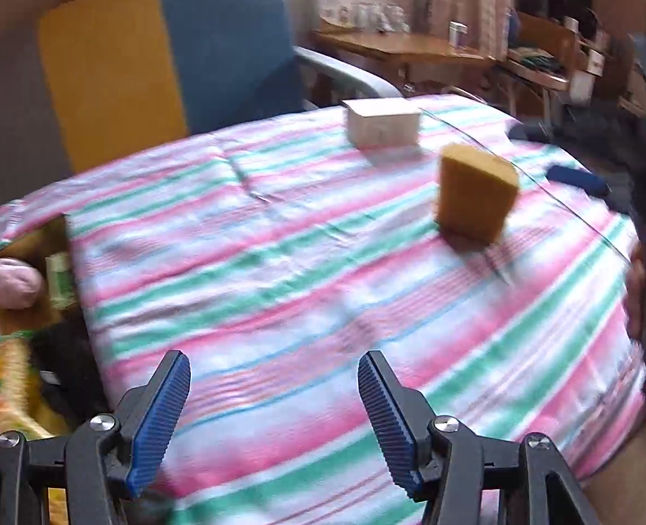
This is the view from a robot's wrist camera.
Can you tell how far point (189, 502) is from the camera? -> 0.147 m
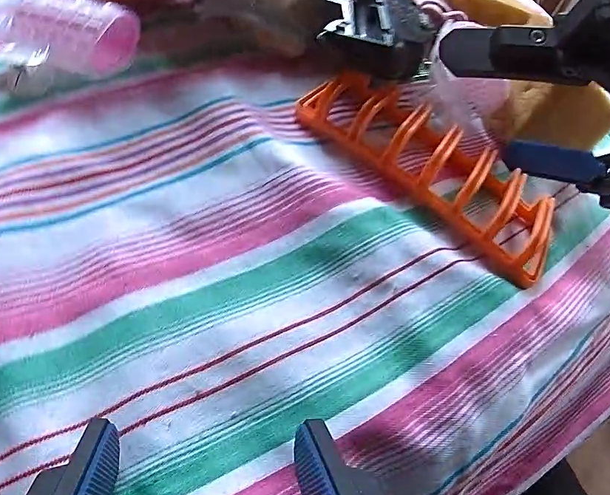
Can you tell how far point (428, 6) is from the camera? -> 0.253 m
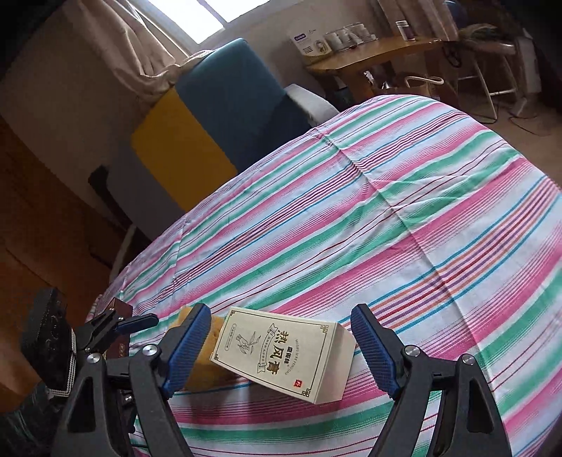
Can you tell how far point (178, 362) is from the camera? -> 0.071 m
